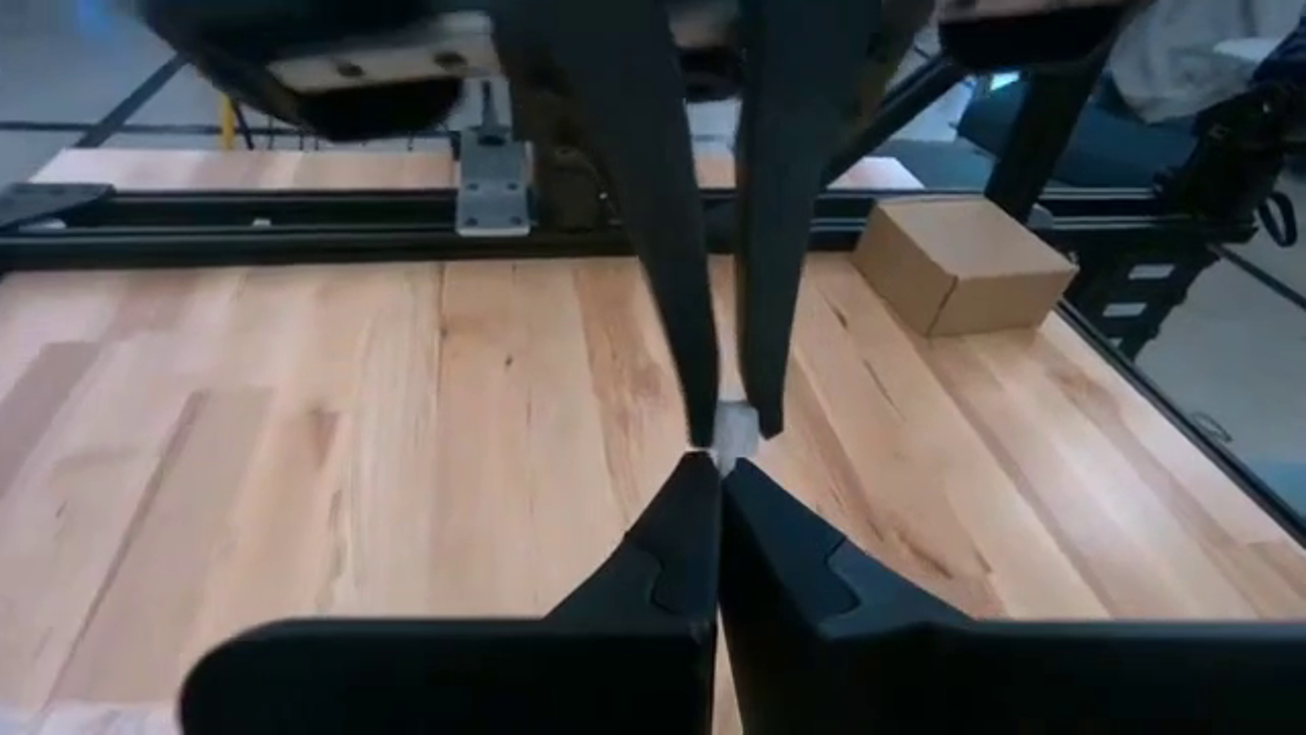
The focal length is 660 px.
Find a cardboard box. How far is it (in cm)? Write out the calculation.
Position in the image: (960, 262)
Endpoints: (874, 206), (1032, 326)
Size in the image = √((1032 − 874)² + (326 − 206)²) = 198 px
Real size ≈ 14.3 cm
Depth = focal length × real size / size in the image = 660 × 14.3 / 198 = 47.7 cm
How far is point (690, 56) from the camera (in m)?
0.133
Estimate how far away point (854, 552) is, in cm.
7.1
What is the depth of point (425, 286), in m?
0.450
